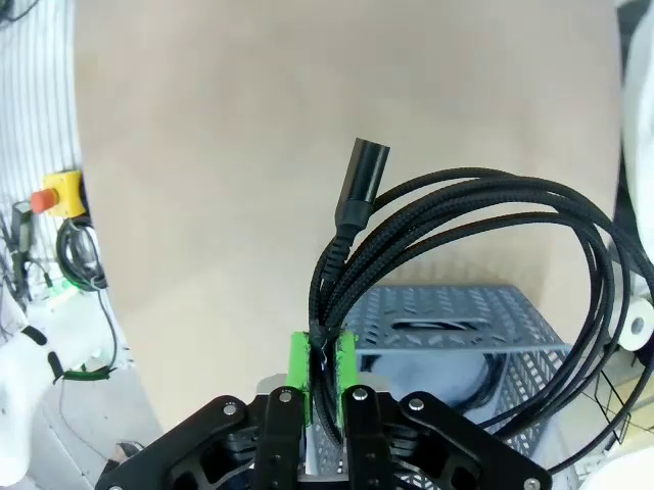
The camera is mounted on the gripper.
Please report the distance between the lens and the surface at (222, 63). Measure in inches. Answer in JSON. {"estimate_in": 12.2}
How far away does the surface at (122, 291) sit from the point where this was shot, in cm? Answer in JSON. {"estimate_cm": 42.7}
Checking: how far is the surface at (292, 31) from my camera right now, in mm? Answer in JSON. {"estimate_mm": 292}
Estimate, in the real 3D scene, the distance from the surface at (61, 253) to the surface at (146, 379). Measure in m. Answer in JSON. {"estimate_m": 0.305}
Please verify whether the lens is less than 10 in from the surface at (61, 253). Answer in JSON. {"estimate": false}
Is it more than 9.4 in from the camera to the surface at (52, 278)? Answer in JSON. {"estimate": true}
